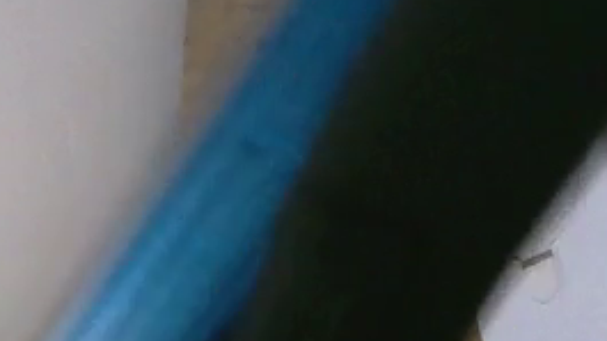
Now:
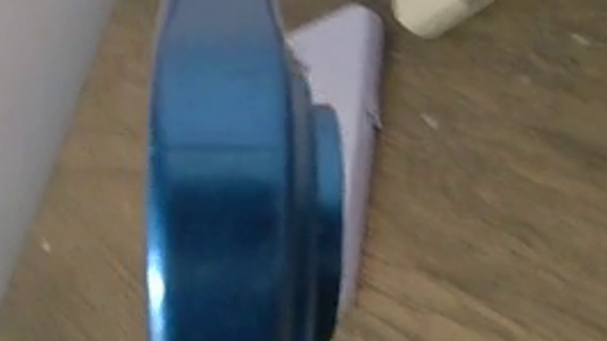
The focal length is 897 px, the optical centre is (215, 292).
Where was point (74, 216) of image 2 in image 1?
hidden
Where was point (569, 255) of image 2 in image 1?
out of view
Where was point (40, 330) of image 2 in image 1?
out of view
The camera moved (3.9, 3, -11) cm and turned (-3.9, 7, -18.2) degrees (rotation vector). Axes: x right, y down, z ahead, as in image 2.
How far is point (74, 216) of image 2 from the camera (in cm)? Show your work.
Match in image 1: hidden, so can't triangulate
Estimated depth ≈ 68.2 cm
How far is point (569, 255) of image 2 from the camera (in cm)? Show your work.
Match in image 1: out of view, so can't triangulate
Estimated depth ≈ 31.4 cm
